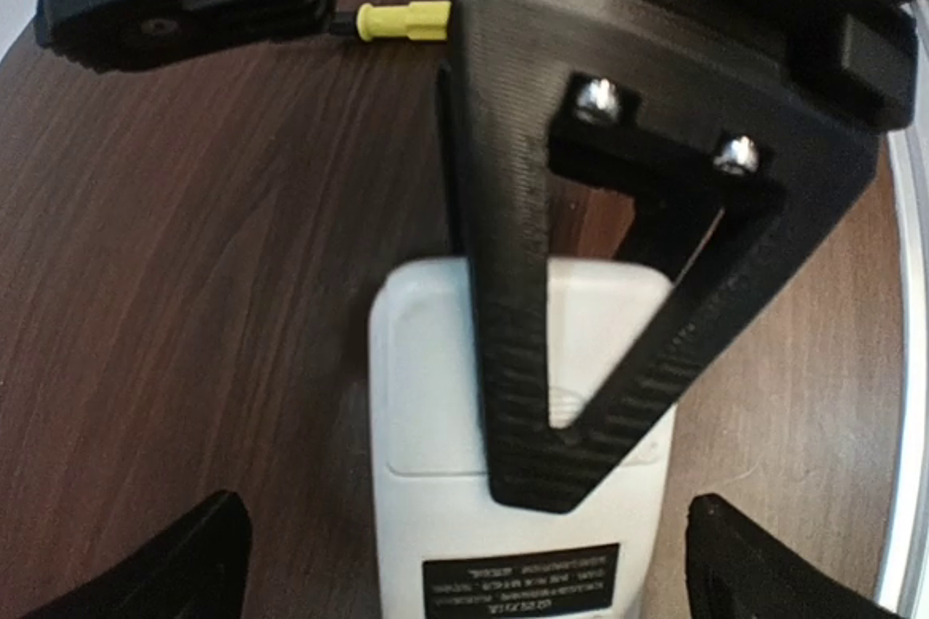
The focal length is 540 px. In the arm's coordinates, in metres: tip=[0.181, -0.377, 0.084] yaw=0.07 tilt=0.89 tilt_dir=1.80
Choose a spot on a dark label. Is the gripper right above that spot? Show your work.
Dark label: pixel (559, 583)
Spot straight below the gripper: (466, 530)
Gap right in the image ≈ 0.018 m
Gap up in the image ≈ -0.011 m
Image right, in the arm's axes = (cos(yaw), sin(yaw)) = (cos(0.07), sin(0.07)) = (0.998, 0.070)
Image up, in the arm's axes = (-sin(yaw), cos(yaw)) = (-0.070, 0.998)
Move = gap right * image right + gap up * image up = 0.018 * (0.998, 0.070) + (-0.011) * (-0.070, 0.998) = (0.019, -0.010) m
New position = tip + move = (0.181, -0.377) + (0.019, -0.010) = (0.200, -0.387) m
Distance to move = sqrt(0.019^2 + (-0.010)^2) = 0.021 m
Lined up (within 0.02 m)? 0.021 >= 0.02, so no
